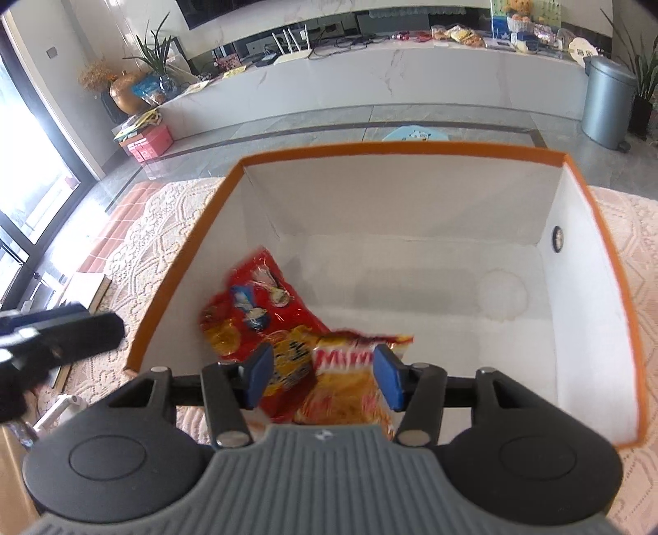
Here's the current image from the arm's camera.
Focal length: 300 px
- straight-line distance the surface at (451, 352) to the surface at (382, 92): 144.7 cm
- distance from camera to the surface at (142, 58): 136.3 cm
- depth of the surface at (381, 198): 26.8 cm
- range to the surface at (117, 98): 151.4 cm
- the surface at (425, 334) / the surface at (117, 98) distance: 238.3 cm
